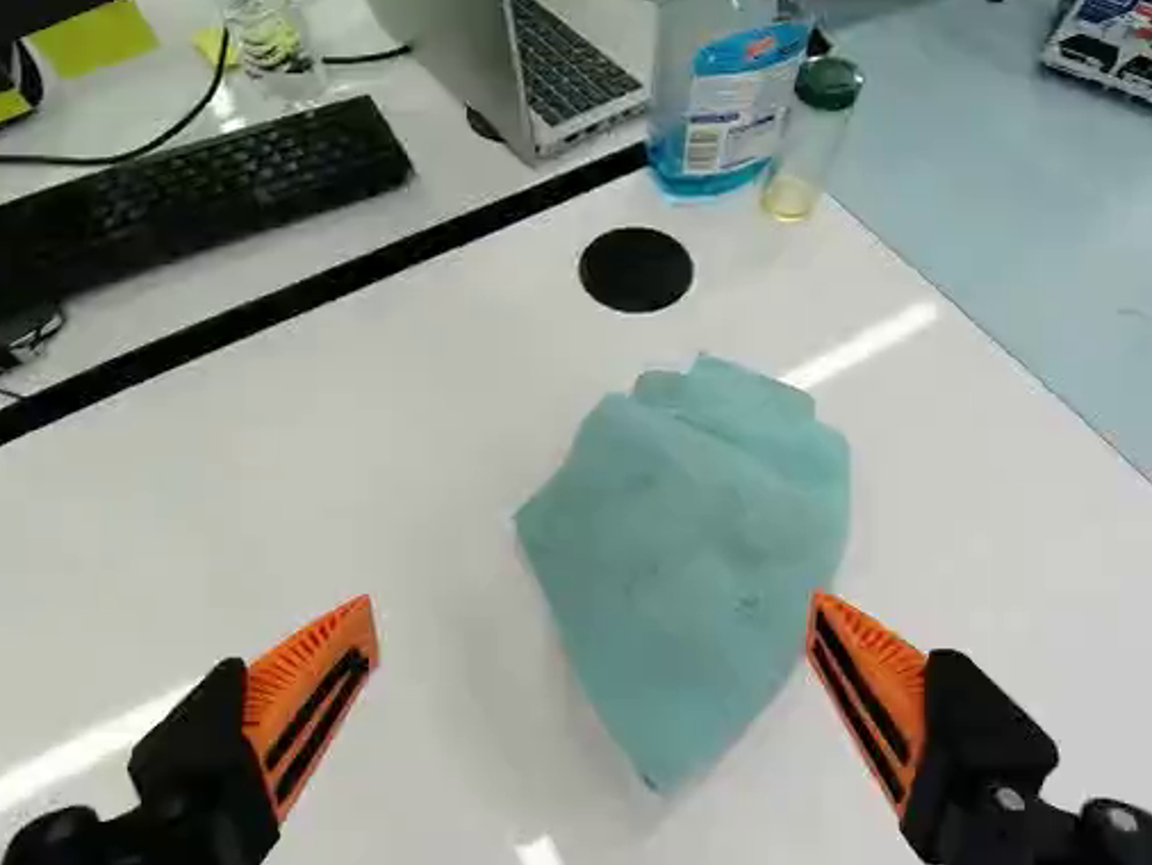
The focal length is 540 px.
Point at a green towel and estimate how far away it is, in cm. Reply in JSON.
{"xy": [688, 538], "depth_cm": 27.8}
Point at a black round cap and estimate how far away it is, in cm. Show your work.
Position in the image: (636, 267)
Edges: (579, 269), (693, 269)
Size in pixels = 693 - 579 = 114 px
Real size: about 9.0 cm
Distance = focal length * real size / size in pixels = 540 * 9.0 / 114 = 42.6 cm
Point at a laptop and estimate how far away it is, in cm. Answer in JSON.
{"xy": [504, 37], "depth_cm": 37.7}
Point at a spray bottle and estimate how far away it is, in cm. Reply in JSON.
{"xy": [729, 80], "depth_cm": 37.8}
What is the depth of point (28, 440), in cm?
36.9
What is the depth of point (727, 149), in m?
0.422
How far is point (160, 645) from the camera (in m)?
0.311
